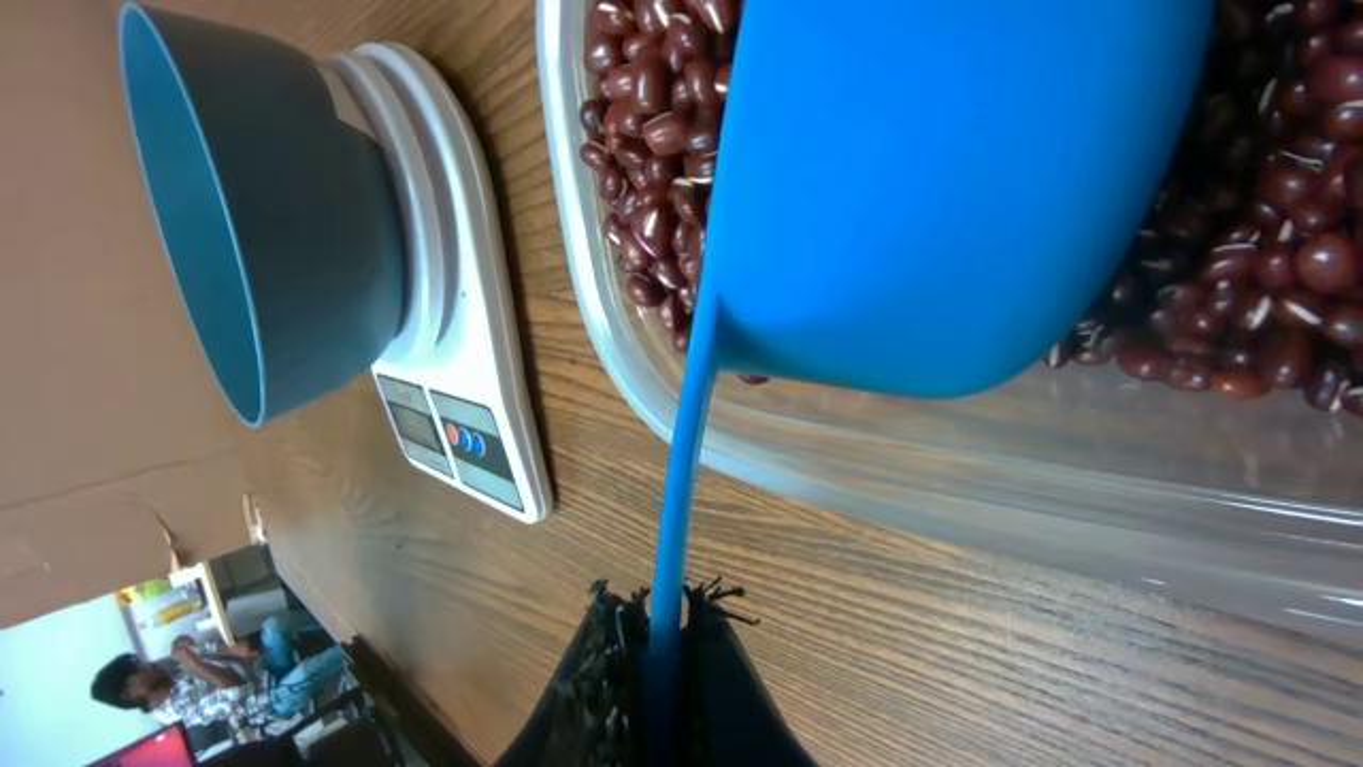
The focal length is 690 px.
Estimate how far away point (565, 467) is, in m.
0.314
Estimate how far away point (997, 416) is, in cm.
16.1
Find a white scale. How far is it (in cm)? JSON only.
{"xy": [448, 369], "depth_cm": 32.5}
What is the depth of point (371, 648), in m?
0.687
